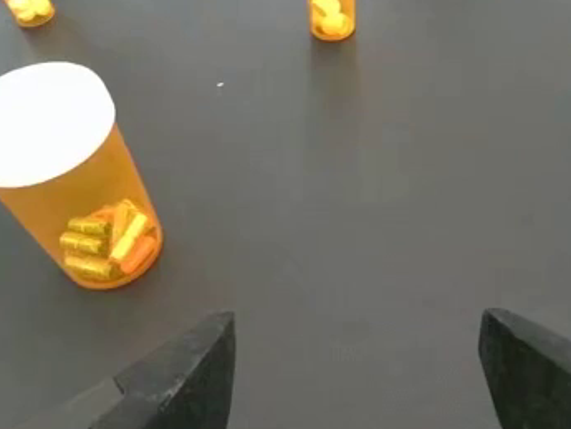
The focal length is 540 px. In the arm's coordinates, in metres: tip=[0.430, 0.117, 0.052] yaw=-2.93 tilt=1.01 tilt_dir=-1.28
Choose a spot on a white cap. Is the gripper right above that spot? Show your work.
White cap: pixel (32, 121)
Spot straight below the gripper: (365, 424)
Gap right in the image: about -0.087 m
Gap up in the image: about 0.066 m
Image right, in the arm's axes = (cos(yaw), sin(yaw)) = (cos(-2.93), sin(-2.93)) = (-0.978, -0.210)
Image up, in the arm's axes = (-sin(yaw), cos(yaw)) = (0.210, -0.978)
Move = gap right * image right + gap up * image up = -0.087 * (-0.978, -0.210) + 0.066 * (0.210, -0.978) = (0.099, -0.046) m
Target = tip + move = (0.430, 0.117) + (0.099, -0.046) = (0.529, 0.071) m
Length of the move = sqrt(0.099^2 + (-0.046)^2) = 0.109 m
Lined up (within 0.02 m)? 0.109 >= 0.02, so no
